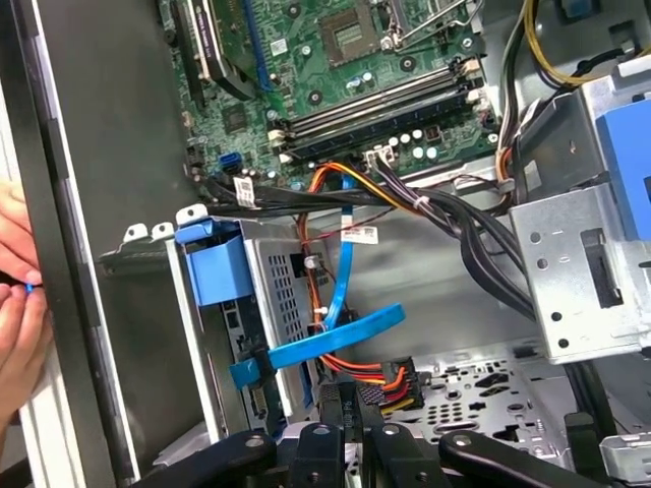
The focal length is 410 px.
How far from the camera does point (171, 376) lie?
25.7cm

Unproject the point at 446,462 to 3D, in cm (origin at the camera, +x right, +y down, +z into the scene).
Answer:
(3.2, 5.6, 10.6)

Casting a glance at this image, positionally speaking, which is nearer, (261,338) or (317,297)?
(261,338)

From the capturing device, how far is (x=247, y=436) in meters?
0.110

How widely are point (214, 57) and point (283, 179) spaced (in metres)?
0.102

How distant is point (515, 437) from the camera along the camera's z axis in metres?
0.185

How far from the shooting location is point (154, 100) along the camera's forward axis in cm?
32.1

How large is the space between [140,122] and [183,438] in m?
0.219

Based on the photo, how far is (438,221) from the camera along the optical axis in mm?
241

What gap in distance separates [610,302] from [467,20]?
0.712 ft

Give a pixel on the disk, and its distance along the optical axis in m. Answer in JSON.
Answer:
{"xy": [216, 266], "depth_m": 0.192}

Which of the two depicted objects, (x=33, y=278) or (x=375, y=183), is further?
(x=33, y=278)

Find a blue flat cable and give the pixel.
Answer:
(336, 333)

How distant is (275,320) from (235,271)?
0.107ft

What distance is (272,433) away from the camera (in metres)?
0.192

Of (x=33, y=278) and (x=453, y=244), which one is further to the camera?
(x=33, y=278)

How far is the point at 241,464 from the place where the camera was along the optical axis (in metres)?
0.098

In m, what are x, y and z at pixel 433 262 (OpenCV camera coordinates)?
(0.087, 0.011, 0.318)

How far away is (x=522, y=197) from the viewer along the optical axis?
0.726 ft
